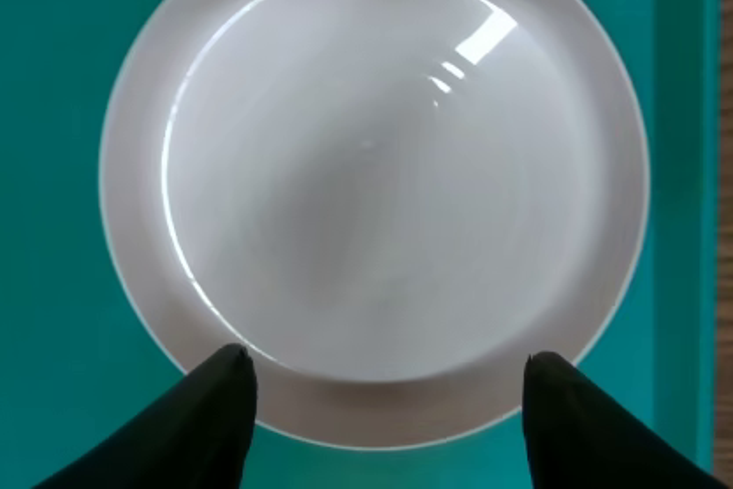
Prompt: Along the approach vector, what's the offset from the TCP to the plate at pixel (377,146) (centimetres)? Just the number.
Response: 12.3

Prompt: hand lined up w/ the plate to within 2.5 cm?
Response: Yes.

